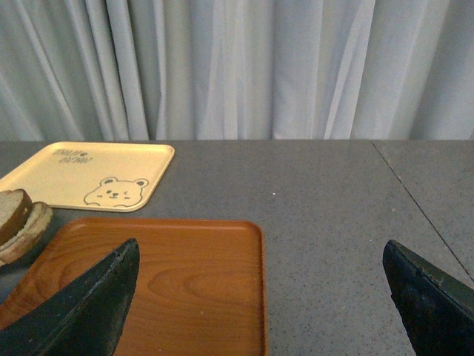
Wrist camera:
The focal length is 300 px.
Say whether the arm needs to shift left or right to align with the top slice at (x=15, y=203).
Left.
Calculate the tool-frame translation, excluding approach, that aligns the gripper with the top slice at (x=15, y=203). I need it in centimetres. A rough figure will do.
30cm to the left, 14cm down.
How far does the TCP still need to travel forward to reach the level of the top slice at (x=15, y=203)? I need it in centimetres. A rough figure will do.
24cm.
